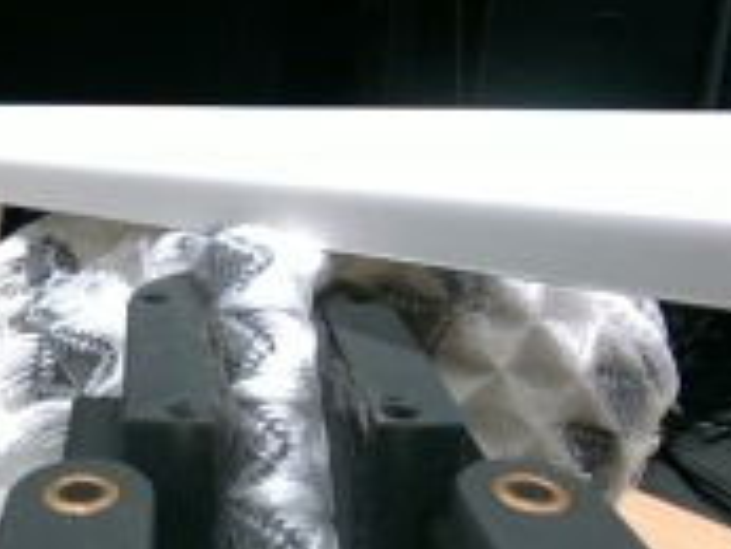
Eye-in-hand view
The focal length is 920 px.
depth at pixel (x=635, y=90) ... 184 cm
3D distance between pixel (x=302, y=475) and pixel (x=635, y=90) ... 186 cm
pixel (x=323, y=369) distance from viewpoint ... 10 cm
pixel (x=302, y=475) z-depth ... 9 cm
